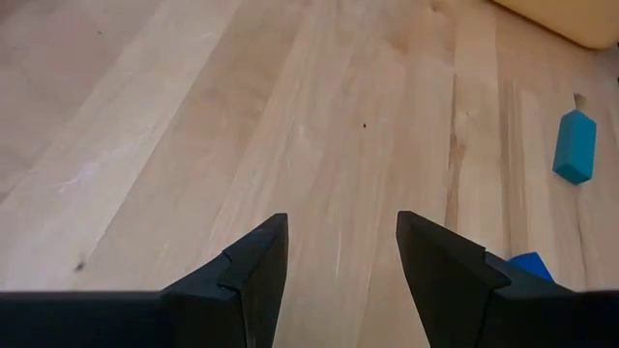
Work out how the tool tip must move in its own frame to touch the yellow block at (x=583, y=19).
Right: 0.277 m, then up: 0.100 m, then forward: 0.272 m.
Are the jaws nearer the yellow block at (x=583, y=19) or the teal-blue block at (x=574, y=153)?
The teal-blue block.
